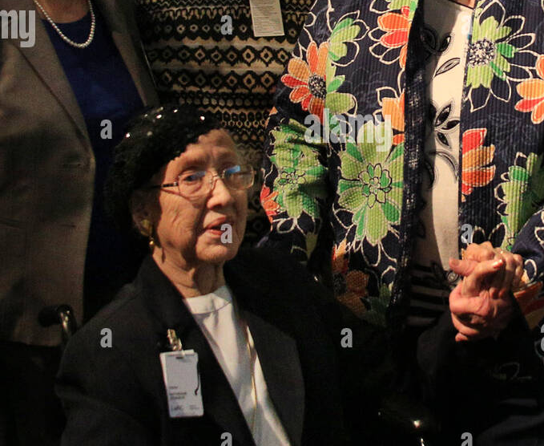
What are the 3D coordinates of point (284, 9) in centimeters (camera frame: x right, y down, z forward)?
(3, -43, 198)

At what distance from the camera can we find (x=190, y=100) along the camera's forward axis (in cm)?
198

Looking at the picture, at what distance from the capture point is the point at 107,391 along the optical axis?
155 cm

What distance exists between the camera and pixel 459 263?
1.57m

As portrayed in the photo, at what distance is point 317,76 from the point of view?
1764 mm

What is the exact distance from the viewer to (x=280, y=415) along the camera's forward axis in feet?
5.51

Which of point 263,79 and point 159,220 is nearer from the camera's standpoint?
point 159,220

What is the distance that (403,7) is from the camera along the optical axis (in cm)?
166

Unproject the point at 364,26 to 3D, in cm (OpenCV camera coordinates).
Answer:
(16, -34, 169)

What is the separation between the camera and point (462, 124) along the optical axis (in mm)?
1630

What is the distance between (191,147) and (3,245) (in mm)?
402

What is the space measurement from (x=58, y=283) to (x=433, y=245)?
2.16 feet

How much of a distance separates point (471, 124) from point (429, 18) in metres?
0.21

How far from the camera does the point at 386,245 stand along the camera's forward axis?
1693 millimetres

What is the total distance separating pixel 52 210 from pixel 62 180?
0.19 ft

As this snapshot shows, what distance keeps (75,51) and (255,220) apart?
0.47m

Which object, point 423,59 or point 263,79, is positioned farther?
point 263,79

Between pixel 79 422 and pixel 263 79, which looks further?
pixel 263 79

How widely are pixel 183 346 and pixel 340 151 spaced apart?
1.44 feet

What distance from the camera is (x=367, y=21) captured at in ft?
5.54

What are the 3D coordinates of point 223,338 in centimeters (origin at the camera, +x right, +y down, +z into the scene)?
(-8, 19, 166)
